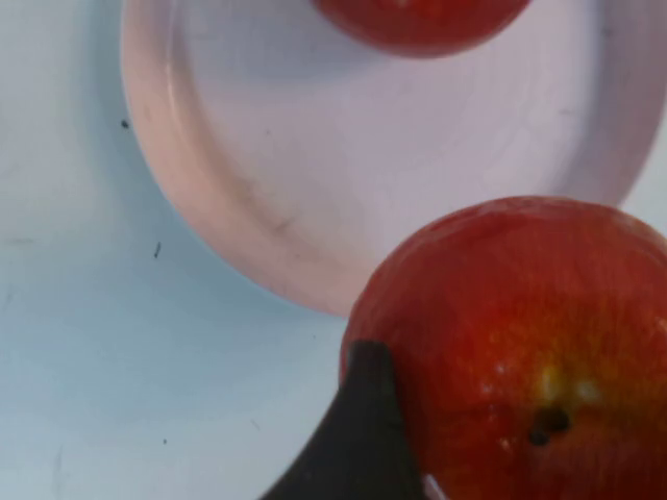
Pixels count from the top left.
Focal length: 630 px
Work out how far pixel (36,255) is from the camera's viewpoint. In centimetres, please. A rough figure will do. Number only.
26
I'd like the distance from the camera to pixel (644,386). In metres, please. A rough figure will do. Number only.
0.10
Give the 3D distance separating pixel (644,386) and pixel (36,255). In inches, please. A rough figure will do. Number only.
9
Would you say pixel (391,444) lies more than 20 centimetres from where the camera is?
No.
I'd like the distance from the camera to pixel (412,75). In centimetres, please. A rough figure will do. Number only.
23
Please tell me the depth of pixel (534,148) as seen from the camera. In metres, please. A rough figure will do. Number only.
0.23
